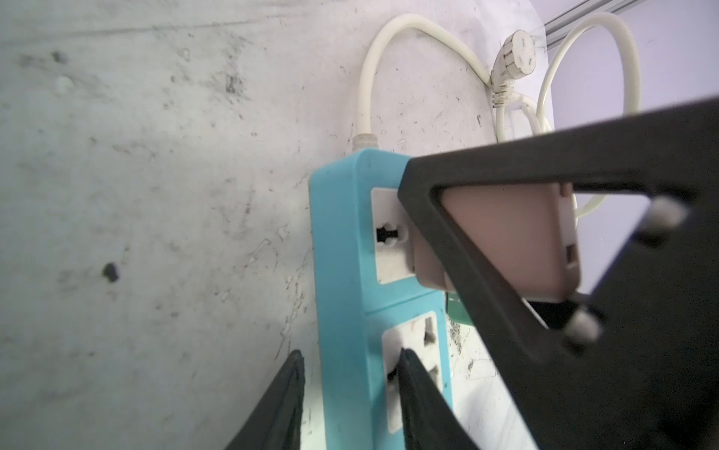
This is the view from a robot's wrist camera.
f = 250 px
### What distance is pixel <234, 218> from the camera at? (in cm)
9.2 cm

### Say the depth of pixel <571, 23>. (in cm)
43.3 cm

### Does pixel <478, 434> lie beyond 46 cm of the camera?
no

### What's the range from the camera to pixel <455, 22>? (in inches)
8.6 in

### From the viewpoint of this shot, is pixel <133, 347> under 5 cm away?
no

